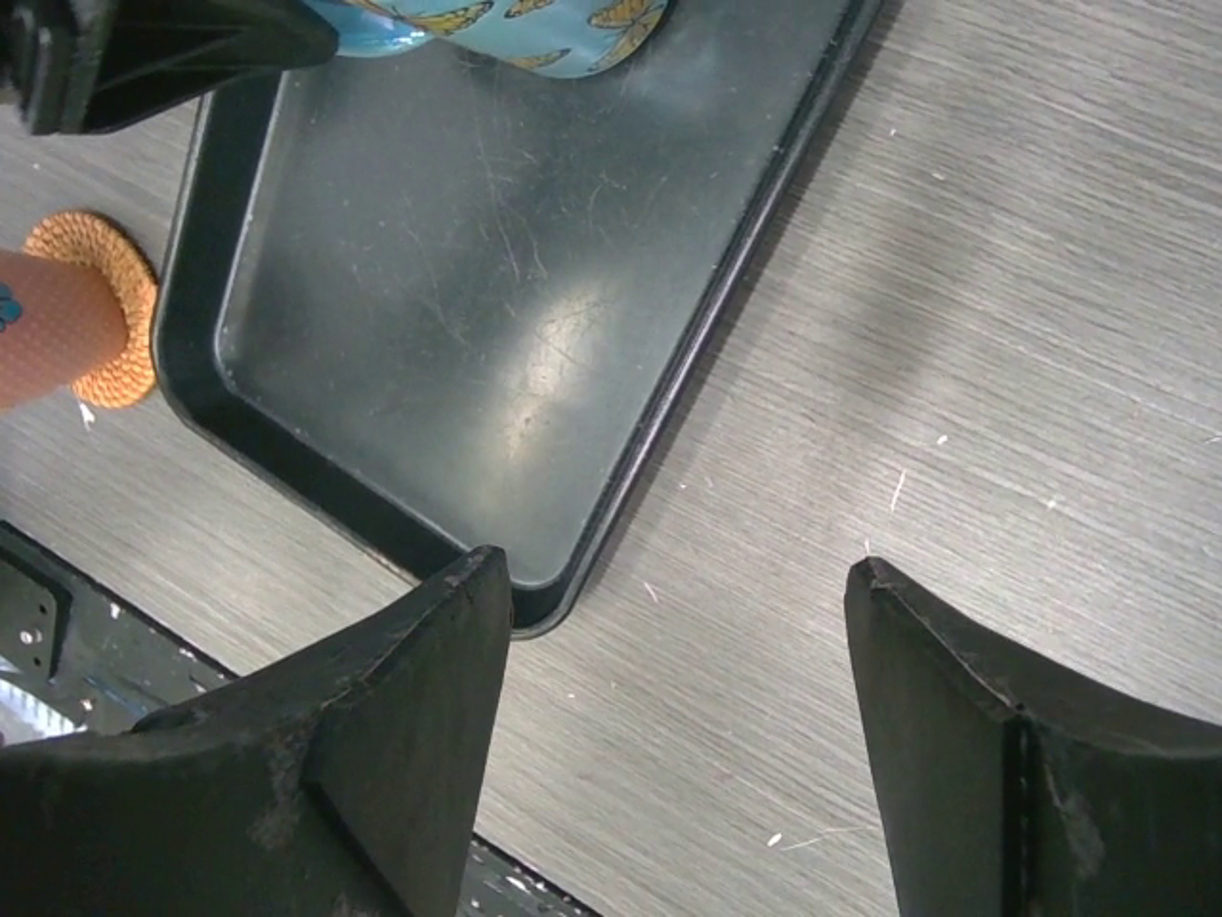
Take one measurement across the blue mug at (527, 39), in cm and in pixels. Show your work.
True size ~ 10.2 cm
Edges: (340, 39), (646, 39)
Apparent size = 646 - 340 = 306 px
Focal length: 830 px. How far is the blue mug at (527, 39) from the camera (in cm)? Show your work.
Depth = focal length * true size / apparent size = 830 * 10.2 / 306 = 27.7 cm
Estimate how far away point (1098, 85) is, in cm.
25.6
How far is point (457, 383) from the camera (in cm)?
36.1
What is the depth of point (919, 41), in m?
0.270
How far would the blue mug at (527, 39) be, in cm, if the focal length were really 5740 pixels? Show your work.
Depth = focal length * true size / apparent size = 5740 * 10.2 / 306 = 191.3 cm
